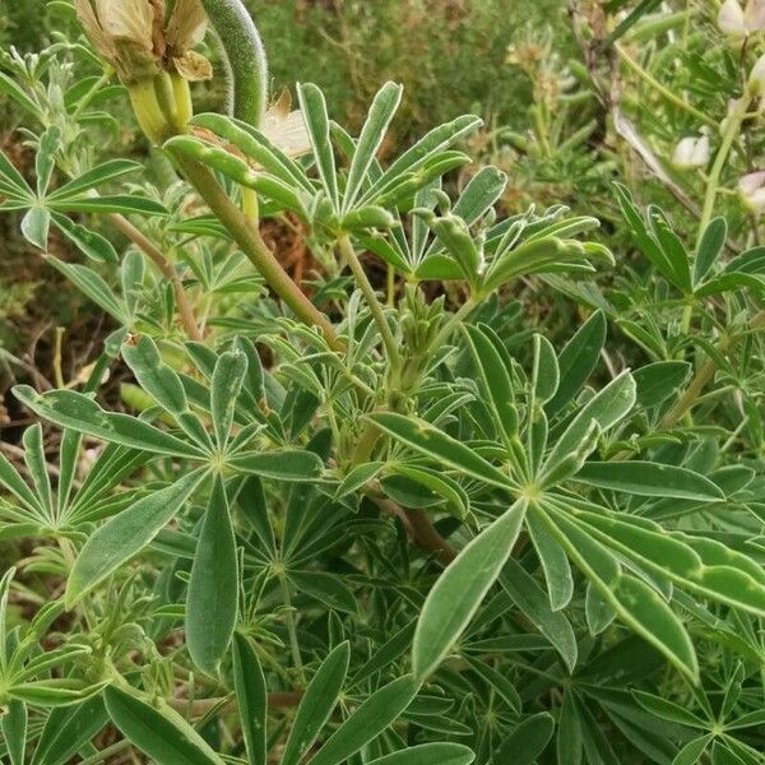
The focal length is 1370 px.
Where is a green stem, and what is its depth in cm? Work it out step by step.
Position in the image: (255, 246)
Edge pixels: (171, 149), (339, 351)
Size in pixels = √((339 - 171)² + (351 - 149)²) = 263 px
Actual size ≈ 5.6 cm
Depth = focal length · actual size / size in pixels = 1370 · 5.6 / 263 = 29.2 cm
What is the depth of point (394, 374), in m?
0.292
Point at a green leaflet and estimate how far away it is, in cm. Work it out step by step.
Position in the image: (102, 422)
Edge pixels: (14, 392), (202, 455)
Size in pixels = √((202 - 14)² + (455 - 392)²) = 198 px
Actual size ≈ 4.3 cm
Depth = focal length · actual size / size in pixels = 1370 · 4.3 / 198 = 29.8 cm
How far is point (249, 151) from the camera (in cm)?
27.5
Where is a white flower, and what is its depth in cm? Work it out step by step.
Position in the image: (286, 126)
Edge pixels: (274, 102), (300, 156)
Size in pixels = √((300 - 274)² + (156 - 102)²) = 60 px
Actual size ≈ 1.4 cm
Depth = focal length · actual size / size in pixels = 1370 · 1.4 / 60 = 32.0 cm
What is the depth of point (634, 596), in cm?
24.9
